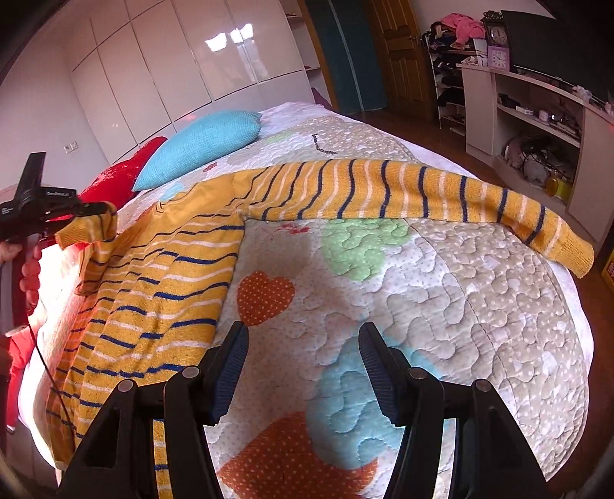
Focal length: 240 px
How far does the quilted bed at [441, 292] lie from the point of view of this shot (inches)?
5.9 in
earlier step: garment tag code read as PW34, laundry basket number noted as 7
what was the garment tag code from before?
the garment tag code was PW34.
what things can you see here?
there's a bed with a patterned quilt, a striped yellow top, blue and red pillows, cabinets, a wooden door, a desk with shelves, and some gripper parts.
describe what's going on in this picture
a striped long-sleeved top is spread out on a quilted bed in a bedroom, with a gripper's black jaws in front and another handheld device at the left by one of the sleeves.
